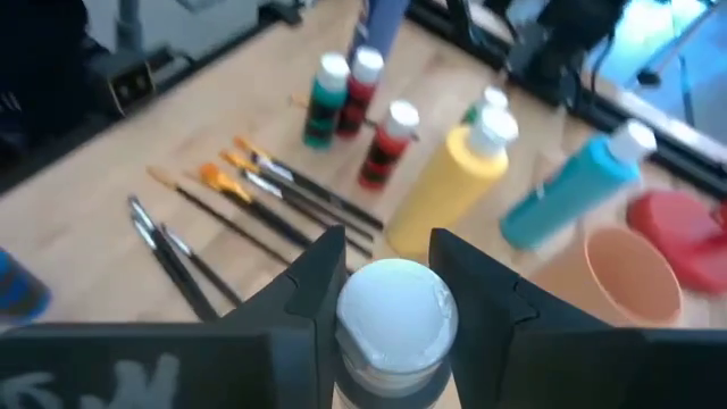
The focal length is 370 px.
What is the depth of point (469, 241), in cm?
39.5
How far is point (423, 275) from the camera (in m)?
0.087
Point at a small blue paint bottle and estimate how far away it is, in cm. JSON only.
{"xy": [326, 102], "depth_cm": 35.4}
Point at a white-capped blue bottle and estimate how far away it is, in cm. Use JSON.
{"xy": [599, 169], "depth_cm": 30.4}
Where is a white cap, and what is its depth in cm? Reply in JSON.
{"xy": [632, 142], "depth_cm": 28.9}
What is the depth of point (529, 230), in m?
0.381
